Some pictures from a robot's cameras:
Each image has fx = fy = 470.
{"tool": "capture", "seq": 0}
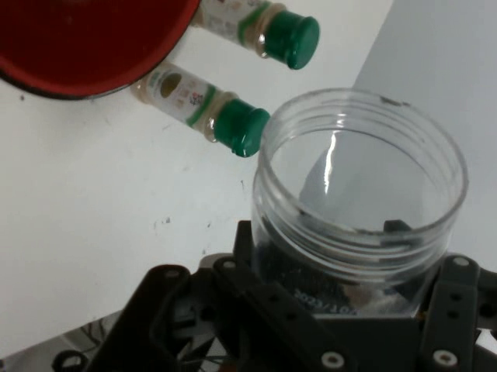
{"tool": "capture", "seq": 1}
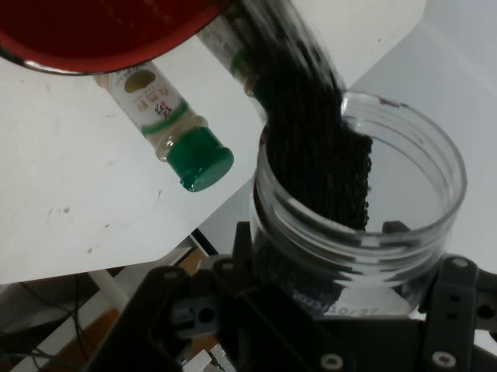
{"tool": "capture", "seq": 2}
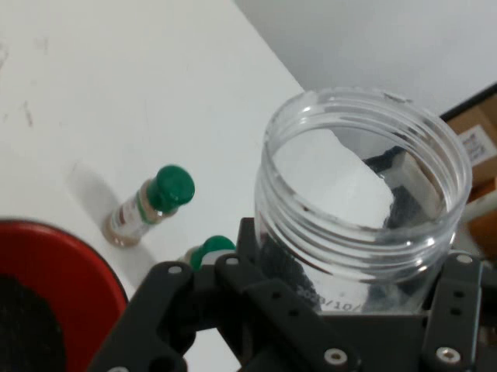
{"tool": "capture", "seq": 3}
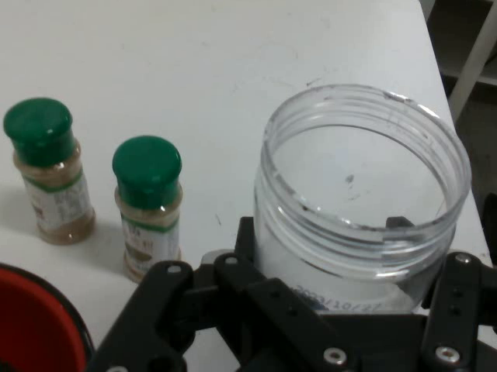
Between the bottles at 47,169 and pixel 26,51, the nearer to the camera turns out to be the bottles at 47,169.
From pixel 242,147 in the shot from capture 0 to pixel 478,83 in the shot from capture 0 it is 70.9 centimeters.
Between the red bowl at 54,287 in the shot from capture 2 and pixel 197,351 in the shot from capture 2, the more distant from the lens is pixel 197,351 in the shot from capture 2.
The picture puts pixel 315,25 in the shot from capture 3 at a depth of 57.8 centimeters.
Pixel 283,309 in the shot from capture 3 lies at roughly 10.9 centimeters from the camera.
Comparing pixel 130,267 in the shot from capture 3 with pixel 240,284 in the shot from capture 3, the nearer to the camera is pixel 240,284 in the shot from capture 3.
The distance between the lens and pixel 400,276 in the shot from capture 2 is 14.3 centimeters.
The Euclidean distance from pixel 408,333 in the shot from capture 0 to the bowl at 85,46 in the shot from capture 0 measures 21.6 centimeters.
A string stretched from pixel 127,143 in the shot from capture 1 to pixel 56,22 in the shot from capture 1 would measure 22.2 centimeters.
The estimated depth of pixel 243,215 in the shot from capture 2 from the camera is 58.2 centimeters.
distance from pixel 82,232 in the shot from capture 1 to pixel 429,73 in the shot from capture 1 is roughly 76.3 centimeters
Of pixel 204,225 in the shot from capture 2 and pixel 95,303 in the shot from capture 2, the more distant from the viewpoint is pixel 204,225 in the shot from capture 2.
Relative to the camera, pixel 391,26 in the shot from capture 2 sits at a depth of 97.1 centimeters.
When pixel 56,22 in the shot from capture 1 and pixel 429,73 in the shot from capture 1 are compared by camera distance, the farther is pixel 429,73 in the shot from capture 1.
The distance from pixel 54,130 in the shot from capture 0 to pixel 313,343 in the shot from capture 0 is 26.5 centimeters.
